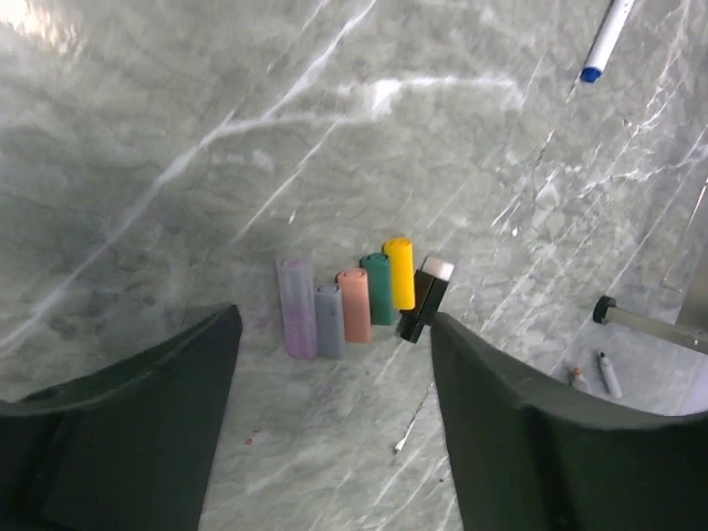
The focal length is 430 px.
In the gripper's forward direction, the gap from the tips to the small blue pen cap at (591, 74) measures 15.4 centimetres.
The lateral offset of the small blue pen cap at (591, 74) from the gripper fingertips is 13.6 centimetres right.
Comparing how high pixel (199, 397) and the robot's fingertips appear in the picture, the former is lower.
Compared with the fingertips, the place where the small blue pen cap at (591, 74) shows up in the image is higher.
